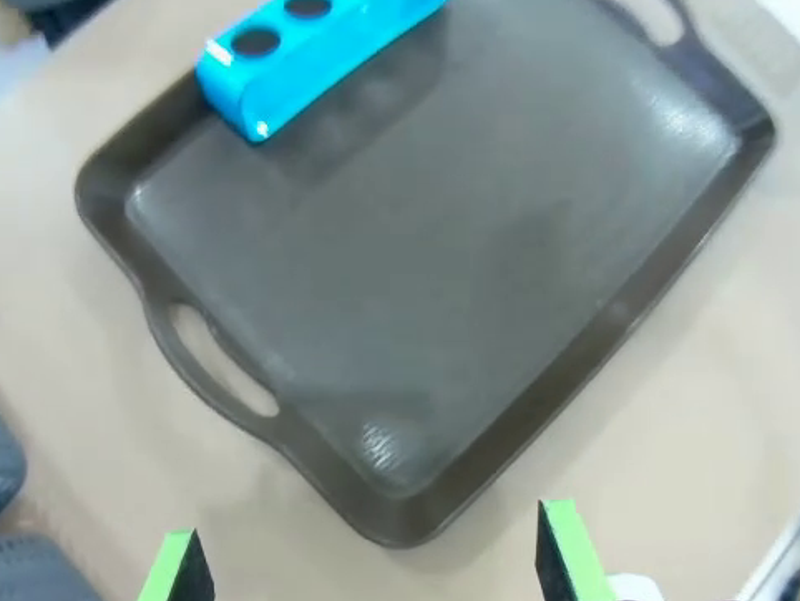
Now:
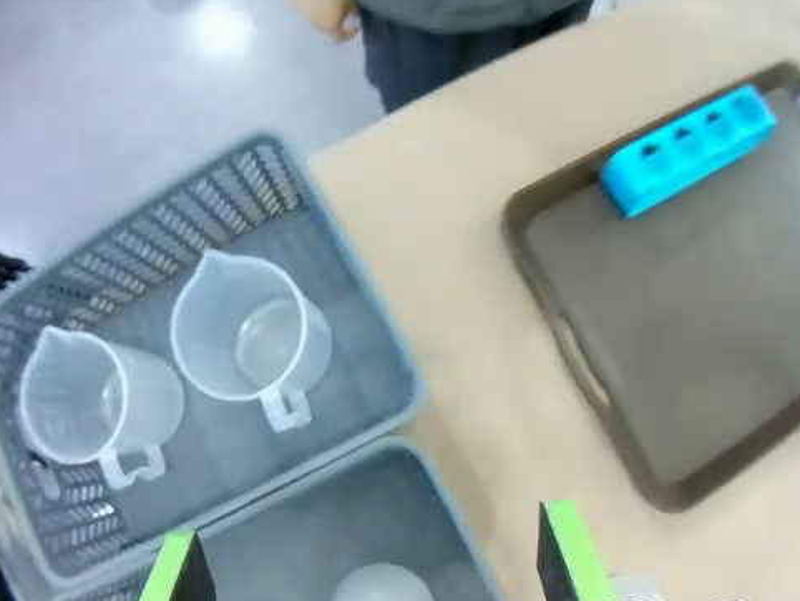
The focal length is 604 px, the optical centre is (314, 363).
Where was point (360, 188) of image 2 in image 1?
out of view
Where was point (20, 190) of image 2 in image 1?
out of view
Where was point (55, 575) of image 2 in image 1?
out of view
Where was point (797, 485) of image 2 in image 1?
[641, 443]
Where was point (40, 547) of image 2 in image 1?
out of view
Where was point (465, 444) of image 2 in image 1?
[101, 508]
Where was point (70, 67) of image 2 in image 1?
out of view
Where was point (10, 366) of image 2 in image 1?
out of view
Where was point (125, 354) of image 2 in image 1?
out of view
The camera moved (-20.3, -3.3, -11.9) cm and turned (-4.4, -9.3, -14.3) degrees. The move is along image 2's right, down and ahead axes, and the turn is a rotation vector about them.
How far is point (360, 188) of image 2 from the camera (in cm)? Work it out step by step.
Same point in image 1: out of view, so can't triangulate
Depth ≈ 50.8 cm
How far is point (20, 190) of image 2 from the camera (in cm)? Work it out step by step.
Same point in image 1: out of view, so can't triangulate
Depth ≈ 165.9 cm
